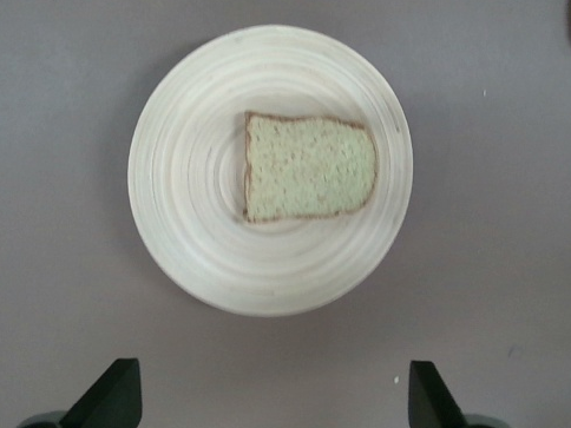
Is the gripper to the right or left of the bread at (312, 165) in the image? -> left
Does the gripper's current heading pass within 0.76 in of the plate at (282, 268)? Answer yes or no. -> no
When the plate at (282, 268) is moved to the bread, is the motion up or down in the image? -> up
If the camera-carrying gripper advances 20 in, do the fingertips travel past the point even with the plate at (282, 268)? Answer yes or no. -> yes
